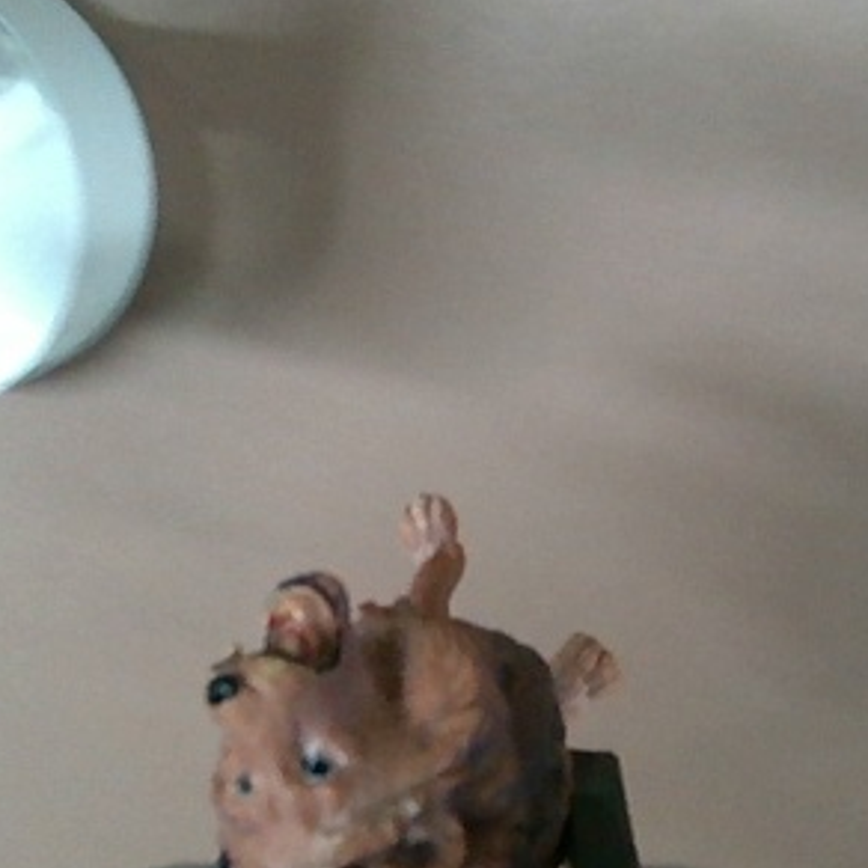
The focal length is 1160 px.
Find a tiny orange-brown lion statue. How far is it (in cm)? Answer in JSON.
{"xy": [396, 765], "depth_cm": 10.4}
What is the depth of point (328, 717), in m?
0.104
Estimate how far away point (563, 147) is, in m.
0.285
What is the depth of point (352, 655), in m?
0.108
